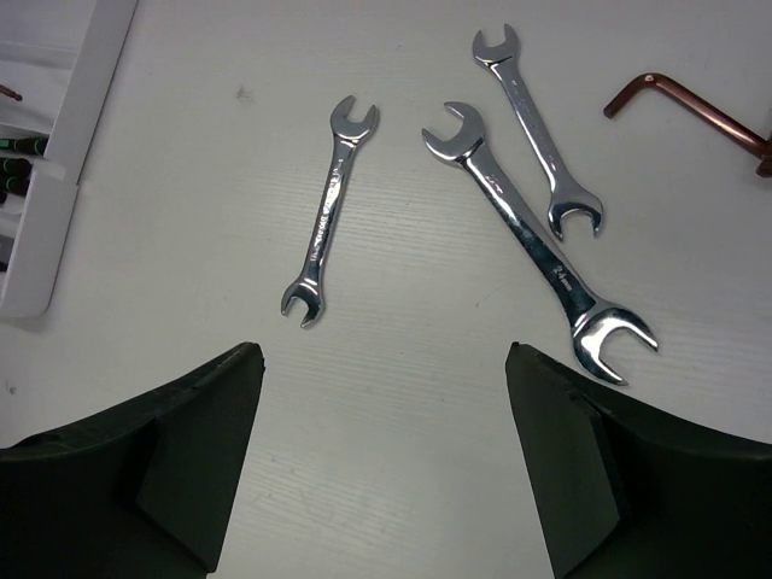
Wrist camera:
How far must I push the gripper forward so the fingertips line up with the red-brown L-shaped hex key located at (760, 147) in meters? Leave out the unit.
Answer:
0.167
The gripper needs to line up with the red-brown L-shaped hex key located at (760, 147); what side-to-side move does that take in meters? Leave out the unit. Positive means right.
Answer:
+0.225
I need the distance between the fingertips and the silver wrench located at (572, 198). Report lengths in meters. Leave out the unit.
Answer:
0.220
